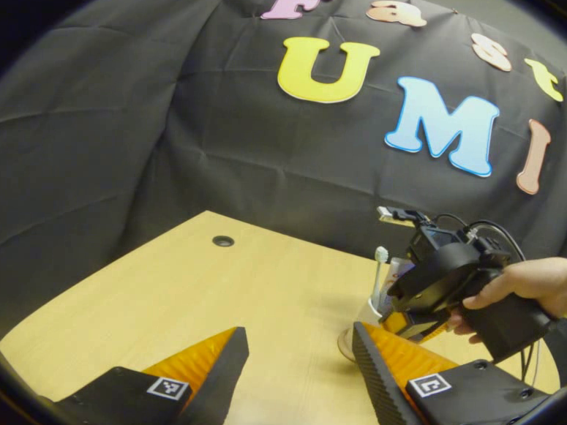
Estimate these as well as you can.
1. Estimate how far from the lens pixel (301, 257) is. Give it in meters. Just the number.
0.695
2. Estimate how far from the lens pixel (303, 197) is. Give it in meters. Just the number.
0.855
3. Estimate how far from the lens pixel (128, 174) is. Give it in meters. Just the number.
0.829
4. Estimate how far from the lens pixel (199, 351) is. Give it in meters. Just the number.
0.100
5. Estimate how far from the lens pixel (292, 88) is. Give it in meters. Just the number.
0.770
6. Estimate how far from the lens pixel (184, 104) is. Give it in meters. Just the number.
0.856
